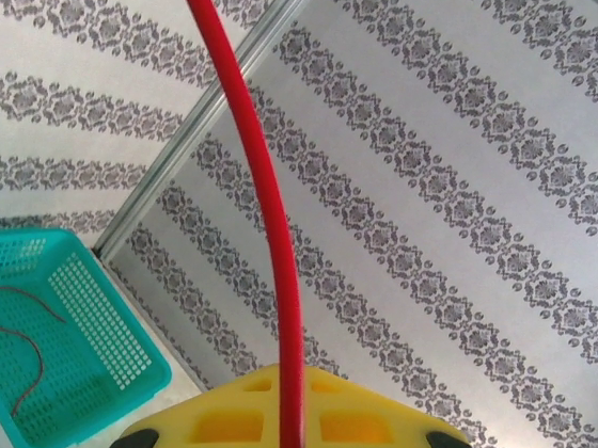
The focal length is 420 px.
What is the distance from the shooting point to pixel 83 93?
60.7 cm

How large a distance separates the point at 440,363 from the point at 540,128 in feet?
1.381

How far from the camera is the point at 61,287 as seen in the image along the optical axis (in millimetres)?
751

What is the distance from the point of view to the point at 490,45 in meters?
0.661

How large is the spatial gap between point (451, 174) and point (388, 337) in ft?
1.024

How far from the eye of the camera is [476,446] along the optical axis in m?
0.737

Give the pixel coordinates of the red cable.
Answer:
(265,187)

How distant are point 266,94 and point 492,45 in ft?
1.282

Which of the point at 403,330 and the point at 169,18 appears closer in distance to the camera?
the point at 169,18

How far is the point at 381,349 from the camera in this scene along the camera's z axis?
0.779m

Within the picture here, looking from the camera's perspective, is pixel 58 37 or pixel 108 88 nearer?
pixel 58 37

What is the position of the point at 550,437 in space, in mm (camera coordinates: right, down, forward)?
(418, 356, 694)

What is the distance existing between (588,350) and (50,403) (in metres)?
0.836

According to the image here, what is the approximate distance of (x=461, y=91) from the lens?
68.3 centimetres

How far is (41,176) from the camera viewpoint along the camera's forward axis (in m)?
0.669

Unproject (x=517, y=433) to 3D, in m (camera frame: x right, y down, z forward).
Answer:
(0.372, 0.358, 0.711)

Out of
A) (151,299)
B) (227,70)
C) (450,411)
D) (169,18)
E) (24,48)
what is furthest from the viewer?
(151,299)

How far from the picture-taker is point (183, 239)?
90.7 centimetres
